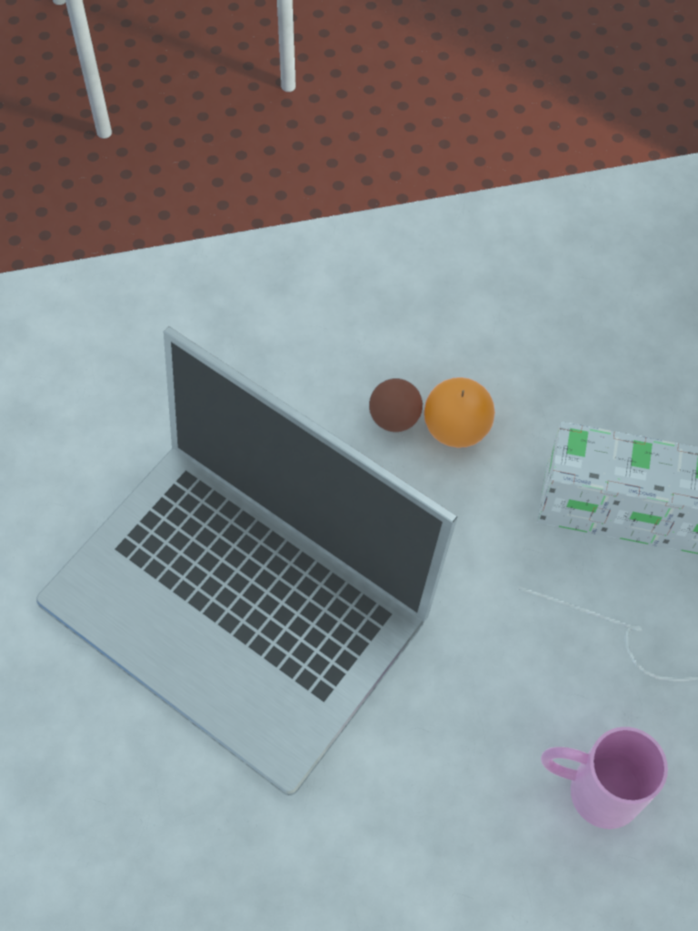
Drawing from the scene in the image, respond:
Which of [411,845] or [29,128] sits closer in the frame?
[411,845]

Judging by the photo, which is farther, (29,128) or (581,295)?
(29,128)

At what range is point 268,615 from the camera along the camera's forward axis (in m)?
1.26

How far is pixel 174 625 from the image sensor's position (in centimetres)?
125.4

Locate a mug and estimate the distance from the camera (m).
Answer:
(618, 770), 1.201 m

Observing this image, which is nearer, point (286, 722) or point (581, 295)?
point (286, 722)

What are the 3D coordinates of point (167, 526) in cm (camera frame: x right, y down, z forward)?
(-18.3, 6.2, 130.0)

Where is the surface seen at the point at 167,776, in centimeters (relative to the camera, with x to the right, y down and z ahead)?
(-16.9, 29.0, 119.8)

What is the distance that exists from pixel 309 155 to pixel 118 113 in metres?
0.39

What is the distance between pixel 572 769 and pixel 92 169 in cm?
171.3

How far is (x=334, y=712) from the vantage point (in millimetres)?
1216

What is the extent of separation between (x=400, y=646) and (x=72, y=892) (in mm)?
374

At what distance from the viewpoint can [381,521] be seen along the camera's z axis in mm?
1169

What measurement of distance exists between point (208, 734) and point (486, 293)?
0.58 m

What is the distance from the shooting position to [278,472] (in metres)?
1.23

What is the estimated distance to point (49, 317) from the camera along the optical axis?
56.27 inches

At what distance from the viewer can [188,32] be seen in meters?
2.66

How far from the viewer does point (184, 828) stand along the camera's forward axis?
1.18 meters
